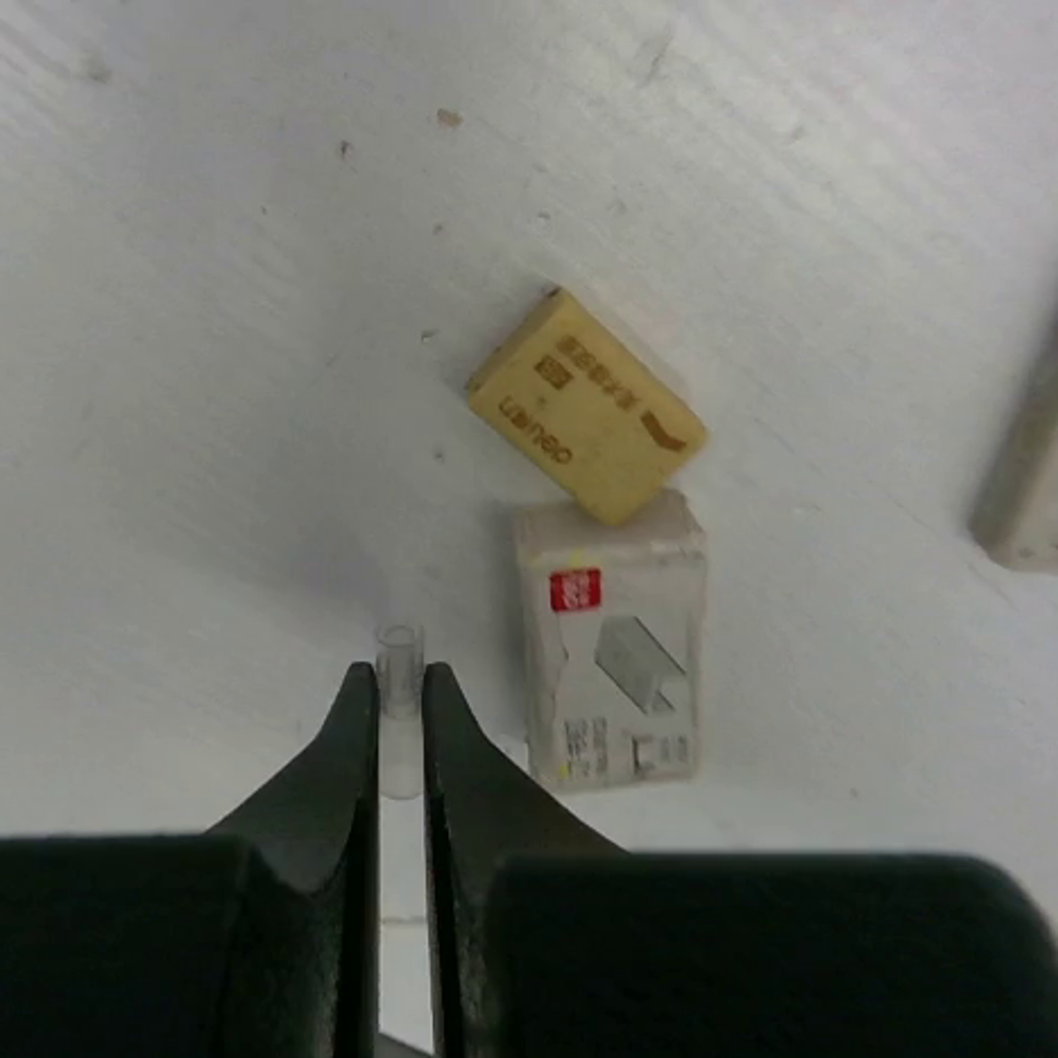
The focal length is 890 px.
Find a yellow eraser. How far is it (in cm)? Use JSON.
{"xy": [585, 427], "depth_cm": 13.8}
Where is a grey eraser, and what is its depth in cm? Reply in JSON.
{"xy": [1054, 442], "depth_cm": 13.7}
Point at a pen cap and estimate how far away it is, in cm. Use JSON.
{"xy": [397, 662], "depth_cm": 16.9}
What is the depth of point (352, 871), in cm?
7.0
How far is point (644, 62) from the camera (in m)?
0.123
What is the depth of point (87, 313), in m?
0.143
